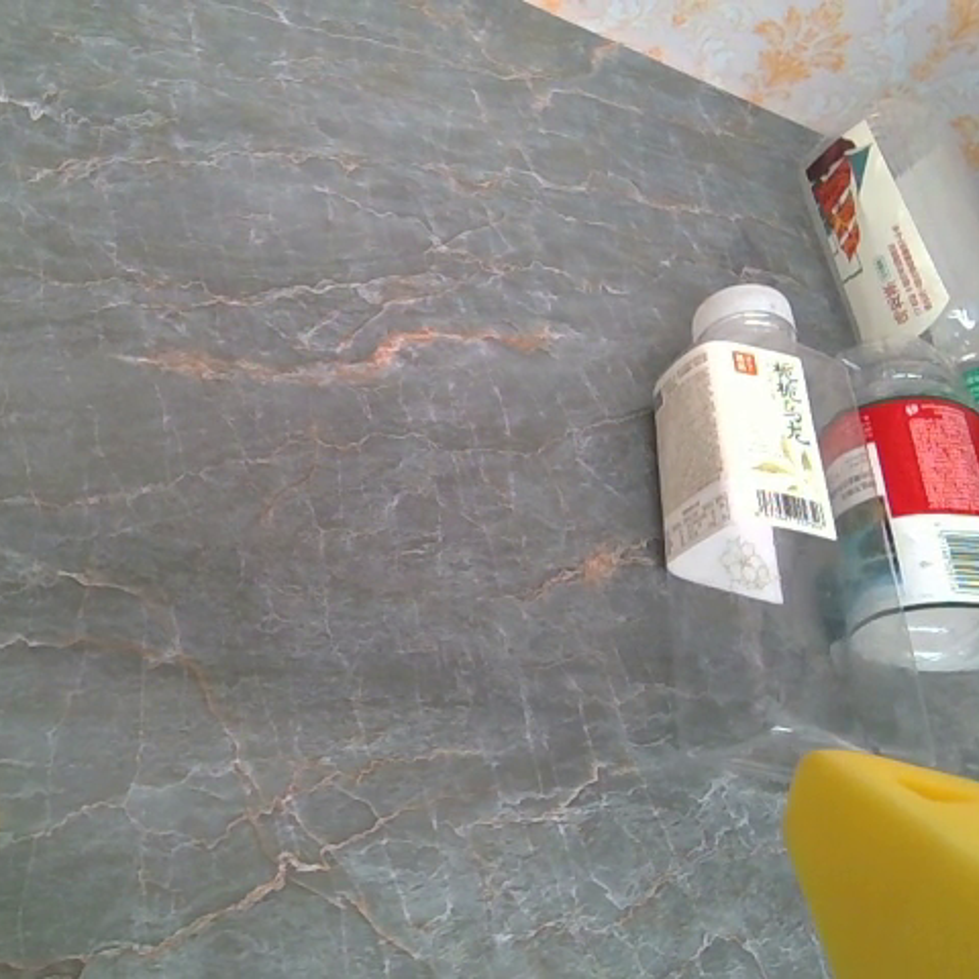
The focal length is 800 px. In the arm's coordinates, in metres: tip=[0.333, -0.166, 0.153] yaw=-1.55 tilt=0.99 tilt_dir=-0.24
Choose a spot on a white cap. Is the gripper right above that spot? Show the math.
White cap: pixel (747, 296)
Where the gripper would land: (197, 861)
Error right in the picture ≈ 0.196 m
Error up in the picture ≈ 0.212 m
Picture right, in the arm's axes = (cos(yaw), sin(yaw)) = (cos(-1.55), sin(-1.55)) = (0.021, -1.000)
Picture up, in the arm's axes = (-sin(yaw), cos(yaw)) = (1.000, 0.021)
Move = error right · picture right + error up · picture up = 0.196 · (0.021, -1.000) + 0.212 · (1.000, 0.021) = (0.216, -0.192) m
New position = tip + move = (0.333, -0.166) + (0.216, -0.192) = (0.549, -0.358) m
Distance to move = √(0.216² + (-0.192)²) = 0.289 m
Lined up (within 0.02 m)? 0.289 ≥ 0.02, so no
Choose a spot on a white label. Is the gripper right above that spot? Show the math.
White label: pixel (892, 286)
Where the gripper would land: (197, 861)
Error right in the picture ≈ 0.298 m
Error up in the picture ≈ 0.252 m
Picture right, in the arm's axes = (cos(yaw), sin(yaw)) = (cos(-1.55), sin(-1.55)) = (0.021, -1.000)
Picture up, in the arm's axes = (-sin(yaw), cos(yaw)) = (1.000, 0.021)
Move = error right · picture right + error up · picture up = 0.298 · (0.021, -1.000) + 0.252 · (1.000, 0.021) = (0.258, -0.293) m
New position = tip + move = (0.333, -0.166) + (0.258, -0.293) = (0.591, -0.459) m
Distance to move = √(0.258² + (-0.293)²) = 0.390 m
Lined up (within 0.02 m)? 0.390 ≥ 0.02, so no
